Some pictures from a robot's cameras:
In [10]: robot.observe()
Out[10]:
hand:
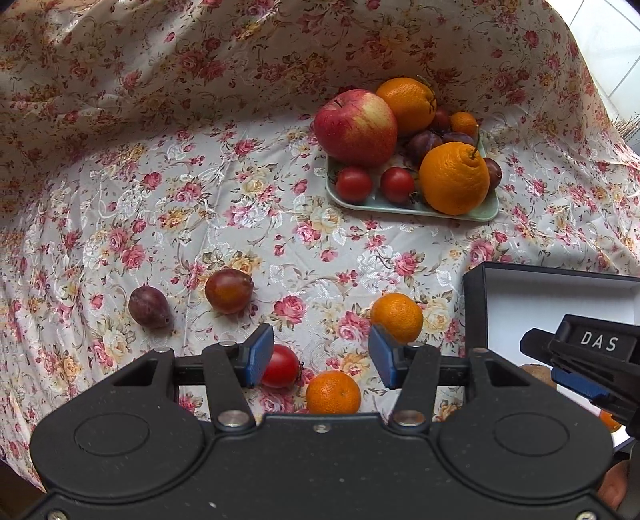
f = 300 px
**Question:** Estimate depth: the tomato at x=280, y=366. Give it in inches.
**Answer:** approx. 8.0 inches

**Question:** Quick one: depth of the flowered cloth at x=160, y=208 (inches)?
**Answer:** approx. 10.7 inches

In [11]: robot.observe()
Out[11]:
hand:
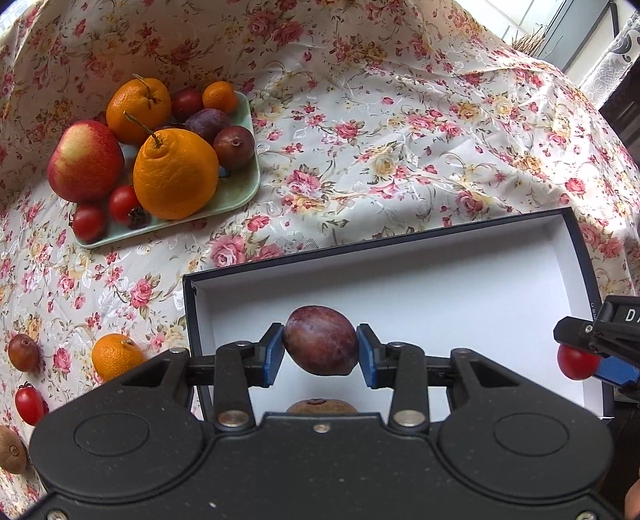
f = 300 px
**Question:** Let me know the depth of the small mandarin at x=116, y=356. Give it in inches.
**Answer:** approx. 6.0 inches

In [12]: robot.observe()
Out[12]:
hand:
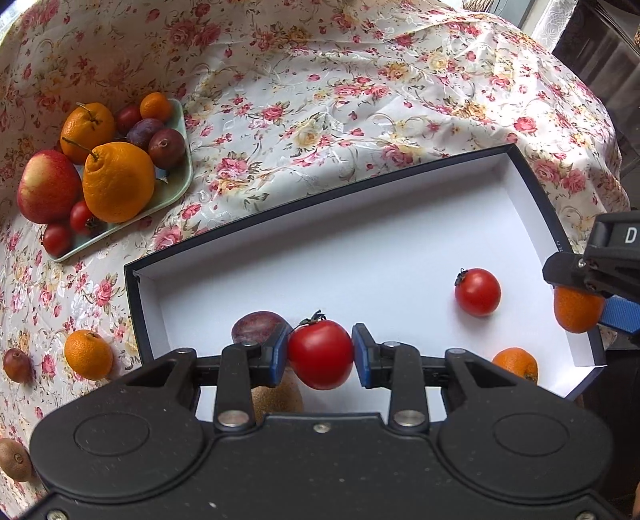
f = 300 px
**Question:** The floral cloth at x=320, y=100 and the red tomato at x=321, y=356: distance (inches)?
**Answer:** approx. 9.9 inches

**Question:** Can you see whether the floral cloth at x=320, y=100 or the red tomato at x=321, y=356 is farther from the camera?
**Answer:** the floral cloth

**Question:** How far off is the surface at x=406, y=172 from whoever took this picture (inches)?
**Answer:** approx. 7.8 inches

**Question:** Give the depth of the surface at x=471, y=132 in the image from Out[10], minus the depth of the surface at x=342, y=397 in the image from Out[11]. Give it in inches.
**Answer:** 4.1 inches

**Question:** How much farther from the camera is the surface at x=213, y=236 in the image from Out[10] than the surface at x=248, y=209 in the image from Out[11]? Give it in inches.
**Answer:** 1.4 inches

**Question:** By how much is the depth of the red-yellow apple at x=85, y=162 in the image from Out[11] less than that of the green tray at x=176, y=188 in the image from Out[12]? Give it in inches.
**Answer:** 2.6 inches

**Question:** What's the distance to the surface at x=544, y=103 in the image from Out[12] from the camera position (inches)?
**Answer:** approx. 9.0 inches

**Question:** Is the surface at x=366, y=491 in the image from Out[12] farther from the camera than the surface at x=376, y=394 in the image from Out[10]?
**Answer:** no

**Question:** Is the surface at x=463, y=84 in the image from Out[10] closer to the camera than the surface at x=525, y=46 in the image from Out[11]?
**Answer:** yes

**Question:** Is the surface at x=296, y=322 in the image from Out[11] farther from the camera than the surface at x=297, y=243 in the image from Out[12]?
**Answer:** no

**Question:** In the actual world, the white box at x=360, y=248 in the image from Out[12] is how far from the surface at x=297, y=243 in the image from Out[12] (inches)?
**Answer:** approx. 1.8 inches

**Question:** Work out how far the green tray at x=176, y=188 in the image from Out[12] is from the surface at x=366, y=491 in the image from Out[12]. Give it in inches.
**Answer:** approx. 10.3 inches

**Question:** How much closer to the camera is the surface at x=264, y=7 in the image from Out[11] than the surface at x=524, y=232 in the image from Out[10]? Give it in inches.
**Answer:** 2.2 inches

